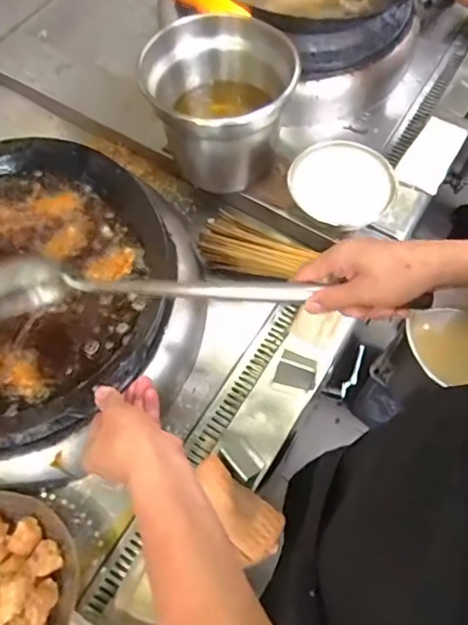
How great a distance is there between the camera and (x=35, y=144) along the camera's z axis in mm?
769

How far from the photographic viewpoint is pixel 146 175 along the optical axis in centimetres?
96.0

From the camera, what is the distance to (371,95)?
0.98 m

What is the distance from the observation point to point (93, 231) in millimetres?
738

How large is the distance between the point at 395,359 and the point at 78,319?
29.99 inches

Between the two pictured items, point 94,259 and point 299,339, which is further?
point 299,339

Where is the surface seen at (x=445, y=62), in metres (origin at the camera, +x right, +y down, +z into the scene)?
(0.442, -0.523, 1.028)

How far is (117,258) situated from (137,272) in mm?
36

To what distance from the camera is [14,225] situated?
74.7 centimetres

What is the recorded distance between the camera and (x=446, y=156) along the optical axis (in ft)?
2.86

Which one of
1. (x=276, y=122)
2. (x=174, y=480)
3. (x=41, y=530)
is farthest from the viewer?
(x=276, y=122)

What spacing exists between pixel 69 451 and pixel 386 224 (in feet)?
1.91

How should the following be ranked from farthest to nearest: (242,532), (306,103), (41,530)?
(306,103) > (41,530) > (242,532)

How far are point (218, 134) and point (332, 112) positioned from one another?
0.35 metres

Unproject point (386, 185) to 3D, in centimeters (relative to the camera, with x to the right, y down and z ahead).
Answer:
(23.5, -19.6, 77.5)

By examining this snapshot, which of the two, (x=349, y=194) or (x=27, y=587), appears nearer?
(x=27, y=587)

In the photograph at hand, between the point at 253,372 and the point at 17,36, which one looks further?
the point at 17,36

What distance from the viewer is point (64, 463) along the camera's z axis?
69.9cm

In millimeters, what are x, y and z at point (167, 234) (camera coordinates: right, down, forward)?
(-101, -120, 794)

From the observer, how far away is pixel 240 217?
0.93 metres

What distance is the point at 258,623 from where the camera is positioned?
1.184 ft

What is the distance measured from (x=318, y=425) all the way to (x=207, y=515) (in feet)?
3.46

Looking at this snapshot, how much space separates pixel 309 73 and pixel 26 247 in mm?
574
